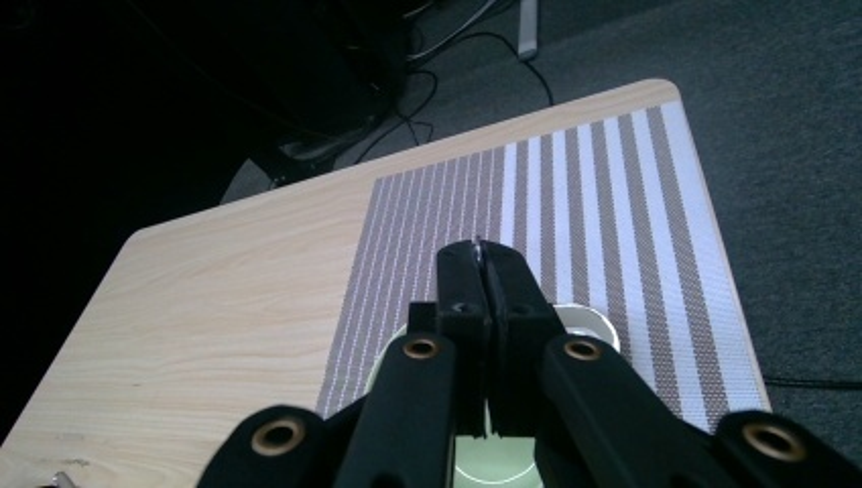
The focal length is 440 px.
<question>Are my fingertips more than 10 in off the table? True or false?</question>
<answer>False</answer>
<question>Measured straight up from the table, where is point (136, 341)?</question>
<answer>About 0.0 in</answer>
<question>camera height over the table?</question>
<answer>About 11.4 in</answer>
